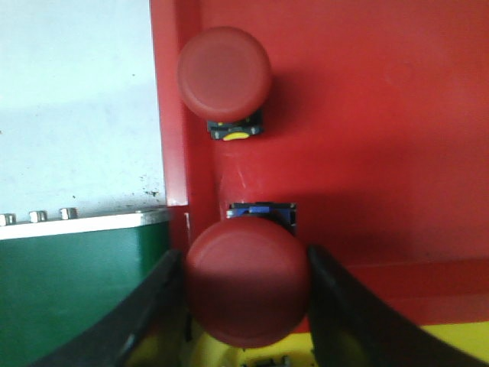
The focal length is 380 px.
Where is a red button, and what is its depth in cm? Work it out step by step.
Pixel: (225, 70)
Opposite edges: (224, 27), (224, 121)
Span in pixels = 121 - 27 = 94 px
True span ~ 3.8 cm
Depth = focal length * true span / span in pixels = 380 * 3.8 / 94 = 15.4 cm
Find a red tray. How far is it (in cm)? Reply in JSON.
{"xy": [374, 141], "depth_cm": 22.0}
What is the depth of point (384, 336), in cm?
6.8
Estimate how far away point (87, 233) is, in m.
0.157
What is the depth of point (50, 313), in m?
0.156
